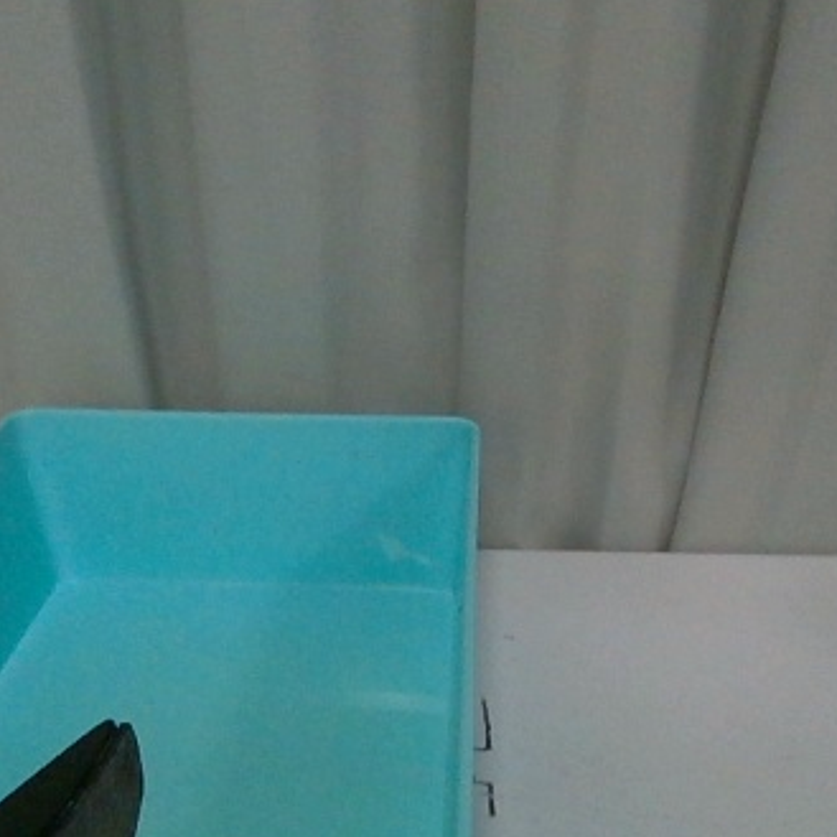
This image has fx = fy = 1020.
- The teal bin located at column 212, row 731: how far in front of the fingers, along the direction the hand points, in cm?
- 27.4 cm
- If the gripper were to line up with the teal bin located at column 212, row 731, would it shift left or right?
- left
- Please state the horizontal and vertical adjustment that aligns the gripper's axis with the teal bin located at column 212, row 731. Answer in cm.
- 11.3 cm left, 24.7 cm down
